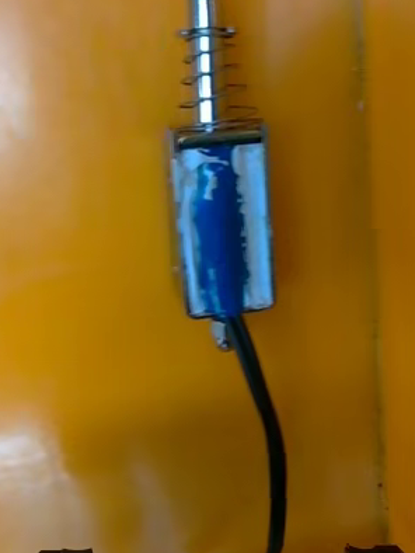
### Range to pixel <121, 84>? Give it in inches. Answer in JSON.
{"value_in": 3.6}

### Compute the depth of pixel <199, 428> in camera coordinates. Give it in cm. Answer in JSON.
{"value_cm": 11.5}

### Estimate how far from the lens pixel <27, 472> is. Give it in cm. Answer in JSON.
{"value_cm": 11.4}

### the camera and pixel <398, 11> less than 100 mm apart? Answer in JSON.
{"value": true}

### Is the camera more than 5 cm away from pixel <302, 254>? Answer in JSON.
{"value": true}

